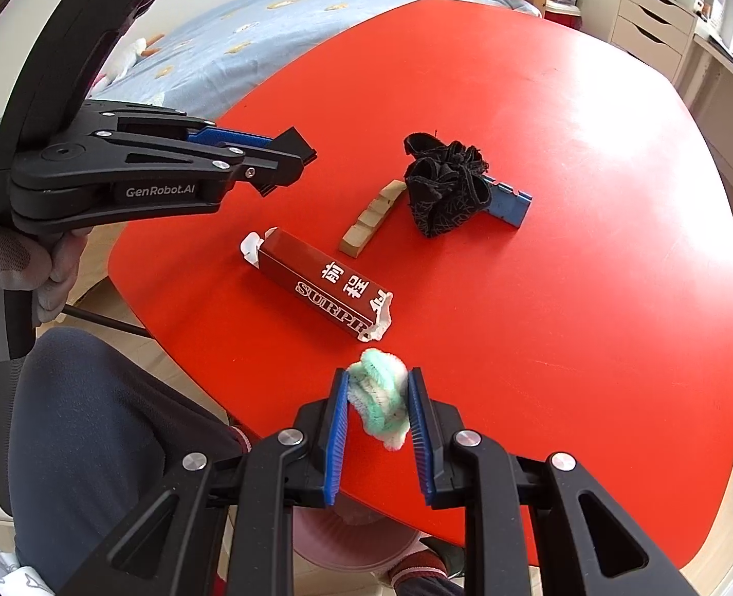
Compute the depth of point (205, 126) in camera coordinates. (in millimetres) 139
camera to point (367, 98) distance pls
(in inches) 9
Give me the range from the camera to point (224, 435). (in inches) 15
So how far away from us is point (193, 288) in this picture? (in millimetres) 177
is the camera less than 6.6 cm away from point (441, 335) no
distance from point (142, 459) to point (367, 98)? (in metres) 0.38
